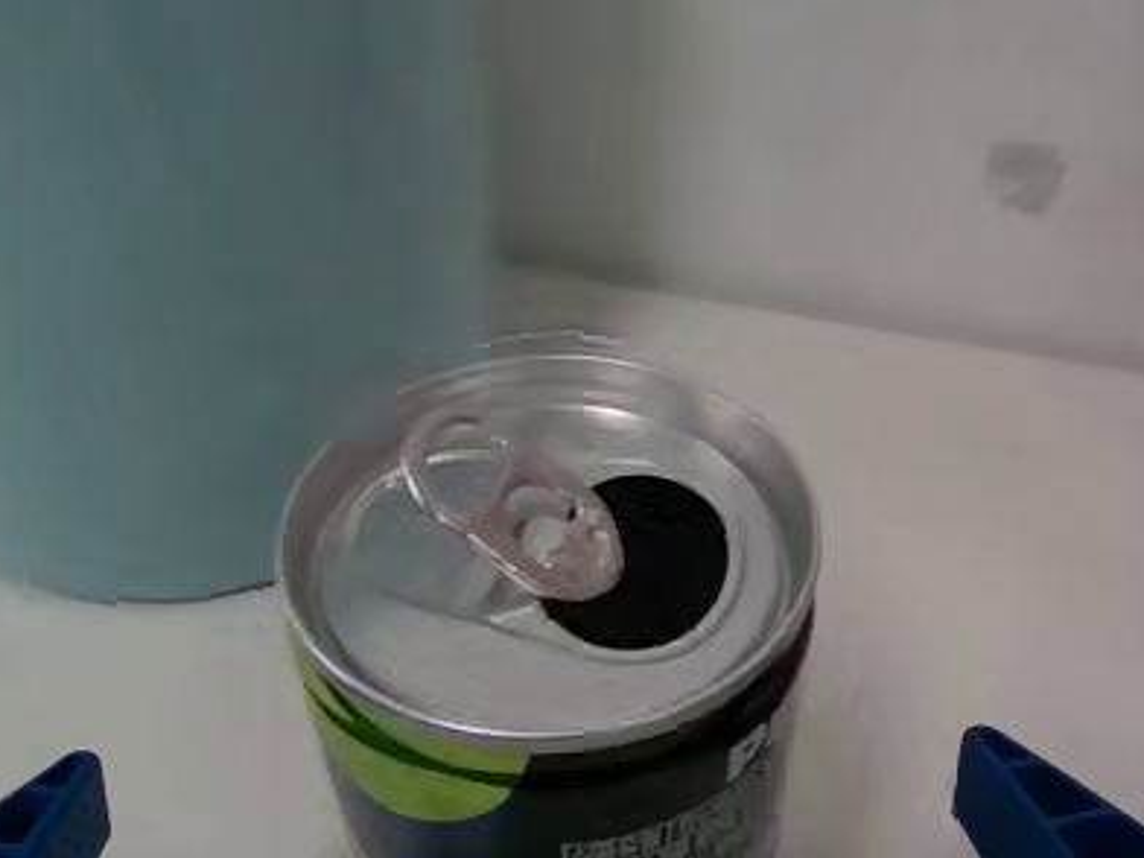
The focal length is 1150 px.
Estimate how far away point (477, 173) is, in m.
0.251
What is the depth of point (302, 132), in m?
0.194
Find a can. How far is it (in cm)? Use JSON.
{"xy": [553, 669], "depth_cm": 10.0}
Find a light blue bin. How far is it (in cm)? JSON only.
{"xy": [156, 86], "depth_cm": 17.7}
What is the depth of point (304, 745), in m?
0.216
